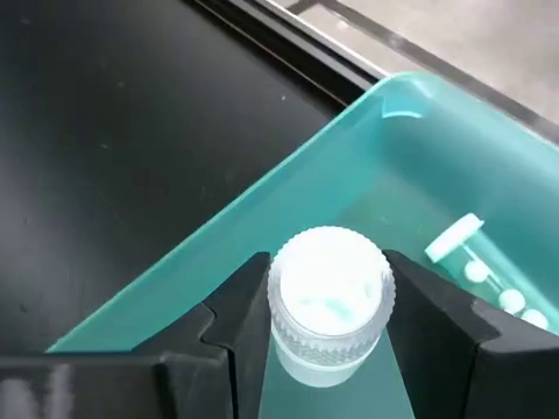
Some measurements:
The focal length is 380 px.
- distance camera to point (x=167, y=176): 20.7 centimeters
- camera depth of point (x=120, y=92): 24.1 centimeters
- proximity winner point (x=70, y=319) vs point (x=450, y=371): point (x=450, y=371)
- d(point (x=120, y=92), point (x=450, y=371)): 24.1 centimeters
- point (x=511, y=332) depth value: 6.0 centimeters
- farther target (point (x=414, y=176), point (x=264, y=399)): point (x=414, y=176)
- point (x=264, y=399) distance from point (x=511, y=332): 11.4 centimeters
